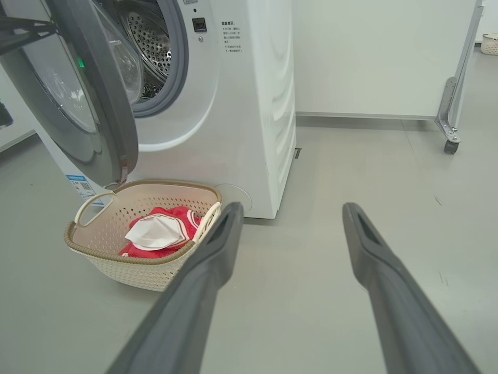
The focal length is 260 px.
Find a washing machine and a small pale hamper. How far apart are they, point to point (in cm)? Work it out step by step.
Washing machine: pixel (198, 91), depth ≈ 48.4 cm
Small pale hamper: pixel (94, 239), depth ≈ 52.8 cm
Difference across the image ≈ 37.1 cm
Depth difference = 52.8 - 48.4 = 4.4 cm
Straight-line distance = √(difference across the image² + depth difference²) = √(37.1² + 4.4²) = 37.4 cm
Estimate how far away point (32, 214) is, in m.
0.76
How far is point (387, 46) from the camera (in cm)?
85.6
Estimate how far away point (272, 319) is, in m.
0.49
